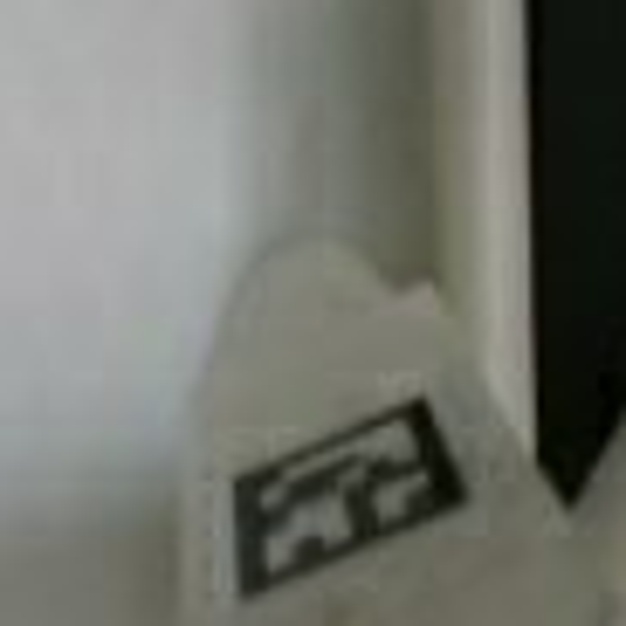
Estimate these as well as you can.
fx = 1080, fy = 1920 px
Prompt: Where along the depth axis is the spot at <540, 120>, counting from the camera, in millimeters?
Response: 158 millimeters

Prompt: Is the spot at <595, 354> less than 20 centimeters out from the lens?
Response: yes

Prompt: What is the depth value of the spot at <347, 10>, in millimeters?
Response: 149 millimeters

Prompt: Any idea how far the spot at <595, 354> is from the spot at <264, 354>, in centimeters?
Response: 5.6 centimeters

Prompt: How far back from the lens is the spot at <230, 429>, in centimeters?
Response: 11.8 centimeters

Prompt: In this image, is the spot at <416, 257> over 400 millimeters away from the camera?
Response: no

